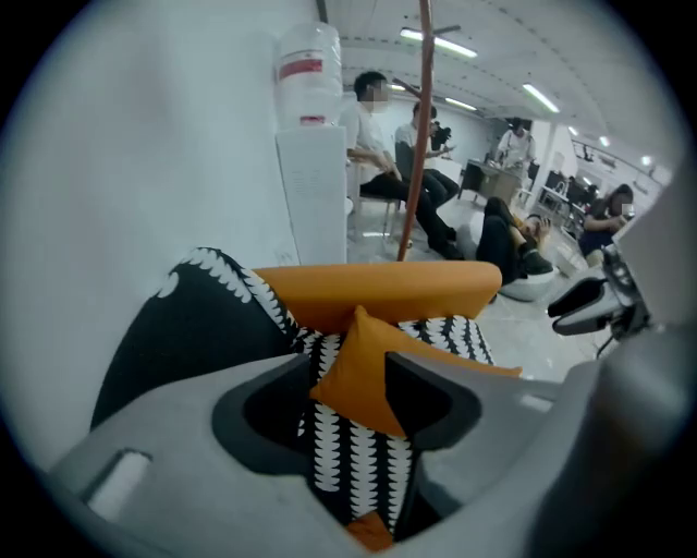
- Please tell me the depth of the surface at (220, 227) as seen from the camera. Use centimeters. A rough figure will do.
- 29 centimeters
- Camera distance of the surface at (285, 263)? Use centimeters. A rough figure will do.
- 73 centimeters
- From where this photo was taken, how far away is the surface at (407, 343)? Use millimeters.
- 246 millimeters
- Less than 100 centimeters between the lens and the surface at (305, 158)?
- yes
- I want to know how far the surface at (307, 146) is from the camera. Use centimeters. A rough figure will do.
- 55 centimeters
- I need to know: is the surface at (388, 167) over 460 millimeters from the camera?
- yes
